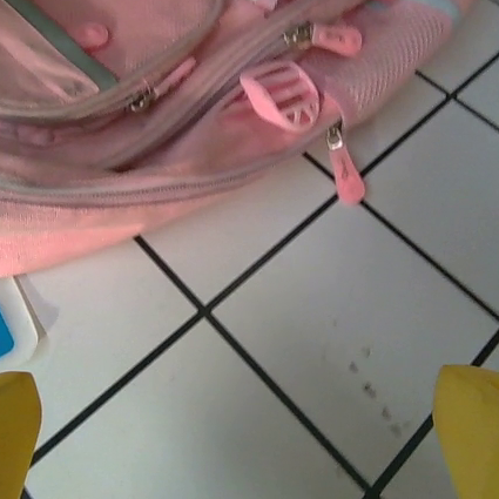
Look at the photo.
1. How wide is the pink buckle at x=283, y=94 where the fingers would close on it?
approx. 3.2 cm
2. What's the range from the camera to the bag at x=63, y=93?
approx. 20.1 cm
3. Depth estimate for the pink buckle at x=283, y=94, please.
approx. 21.9 cm
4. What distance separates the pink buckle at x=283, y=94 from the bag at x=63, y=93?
approx. 10.0 cm
